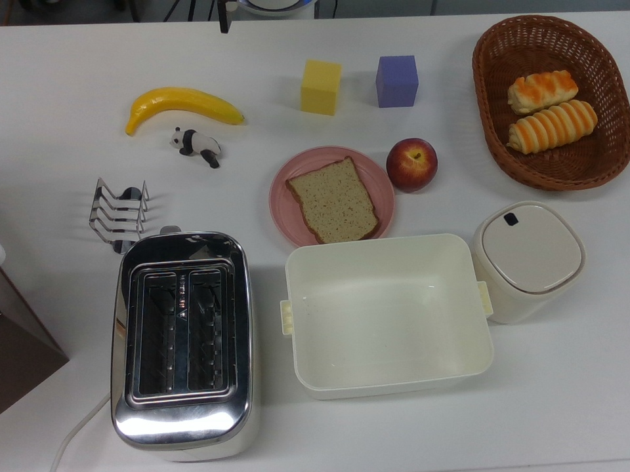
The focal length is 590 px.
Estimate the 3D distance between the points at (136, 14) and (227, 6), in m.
0.10
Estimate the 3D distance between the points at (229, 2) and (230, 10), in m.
0.009
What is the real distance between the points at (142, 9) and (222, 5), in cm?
9.7
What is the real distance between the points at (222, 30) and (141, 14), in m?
0.09
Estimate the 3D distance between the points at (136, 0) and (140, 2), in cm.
1.1
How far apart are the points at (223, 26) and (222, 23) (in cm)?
0.3
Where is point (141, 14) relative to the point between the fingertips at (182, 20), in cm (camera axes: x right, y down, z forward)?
-4.2, -0.6, -0.1
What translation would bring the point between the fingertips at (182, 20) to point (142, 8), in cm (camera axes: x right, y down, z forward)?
-4.1, -1.3, -0.1
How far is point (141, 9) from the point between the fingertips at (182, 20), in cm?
4.3
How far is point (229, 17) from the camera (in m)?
0.59
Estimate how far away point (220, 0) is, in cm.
57.2
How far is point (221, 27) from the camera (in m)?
0.60
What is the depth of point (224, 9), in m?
0.59
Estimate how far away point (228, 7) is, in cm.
58.3
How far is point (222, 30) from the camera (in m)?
0.60
